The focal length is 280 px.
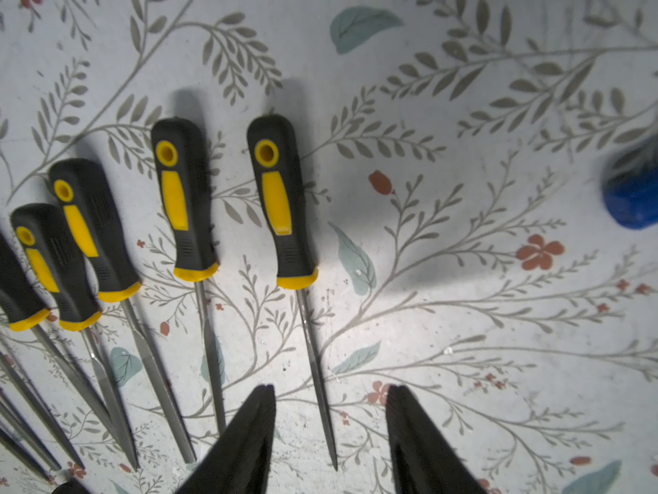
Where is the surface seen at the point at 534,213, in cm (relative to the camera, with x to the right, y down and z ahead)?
(7.5, -1.2, 9.9)

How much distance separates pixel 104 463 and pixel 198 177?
0.22m

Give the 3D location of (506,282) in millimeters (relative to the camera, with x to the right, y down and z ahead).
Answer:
(71, 13, 109)

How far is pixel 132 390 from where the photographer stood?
17.3 centimetres

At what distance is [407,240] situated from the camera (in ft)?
0.36

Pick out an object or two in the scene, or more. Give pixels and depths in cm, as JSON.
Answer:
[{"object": "laid-out files", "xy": [279, 205], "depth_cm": 10.2}, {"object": "mat", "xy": [462, 299], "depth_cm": 11.5}]

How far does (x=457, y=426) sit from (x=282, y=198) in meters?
0.13

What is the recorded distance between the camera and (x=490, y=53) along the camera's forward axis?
86 mm

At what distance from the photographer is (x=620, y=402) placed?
0.12m

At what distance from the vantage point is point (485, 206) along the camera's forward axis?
0.333 ft

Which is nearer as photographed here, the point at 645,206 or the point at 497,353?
the point at 645,206

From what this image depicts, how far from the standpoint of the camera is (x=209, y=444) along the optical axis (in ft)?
0.58

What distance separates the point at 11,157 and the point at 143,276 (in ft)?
0.26

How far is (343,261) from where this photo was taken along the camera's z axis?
12.0cm

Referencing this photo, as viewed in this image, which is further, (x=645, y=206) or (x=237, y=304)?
(x=237, y=304)

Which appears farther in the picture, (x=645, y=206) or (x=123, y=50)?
(x=123, y=50)

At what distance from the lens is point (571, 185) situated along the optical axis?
94mm

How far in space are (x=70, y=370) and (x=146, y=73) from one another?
0.17 m
